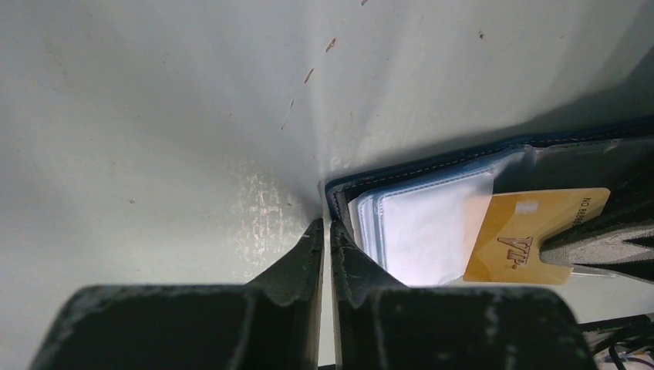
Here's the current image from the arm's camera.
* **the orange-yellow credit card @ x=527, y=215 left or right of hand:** Right.
